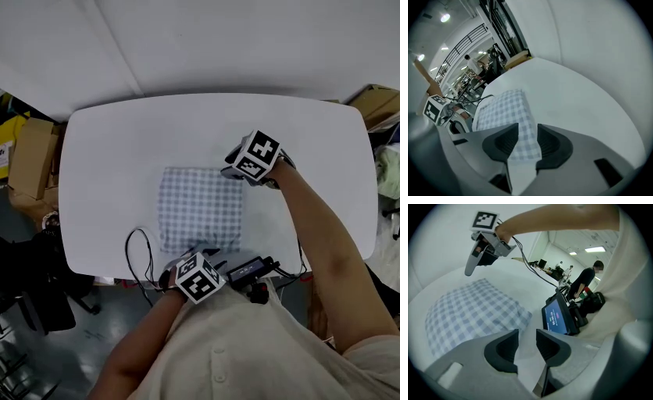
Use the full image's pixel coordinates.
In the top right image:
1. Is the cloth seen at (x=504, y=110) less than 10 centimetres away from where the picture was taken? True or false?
false
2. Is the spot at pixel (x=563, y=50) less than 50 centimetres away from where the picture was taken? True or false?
true
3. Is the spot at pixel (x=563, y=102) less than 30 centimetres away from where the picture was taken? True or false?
true
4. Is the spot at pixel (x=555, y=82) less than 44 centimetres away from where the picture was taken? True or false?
true
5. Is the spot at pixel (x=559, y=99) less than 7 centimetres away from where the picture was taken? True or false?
false
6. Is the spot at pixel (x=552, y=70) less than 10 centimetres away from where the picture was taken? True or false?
false
